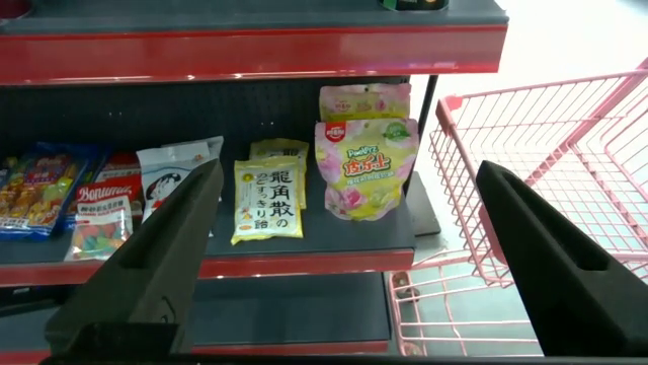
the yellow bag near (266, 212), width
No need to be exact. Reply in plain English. The yellow bag near (266, 212) has a width of 12 centimetres.
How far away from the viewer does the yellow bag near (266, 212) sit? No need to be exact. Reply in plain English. From the viewpoint of this photo, the yellow bag near (266, 212) is 63 centimetres away.
